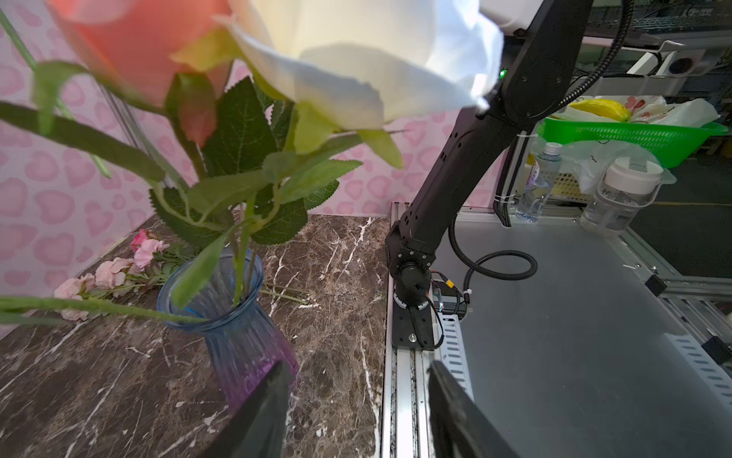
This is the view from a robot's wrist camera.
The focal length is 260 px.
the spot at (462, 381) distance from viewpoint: 38.9 cm
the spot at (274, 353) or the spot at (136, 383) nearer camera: the spot at (274, 353)
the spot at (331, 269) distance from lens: 57.5 cm
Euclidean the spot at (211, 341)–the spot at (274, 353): 8.4 cm
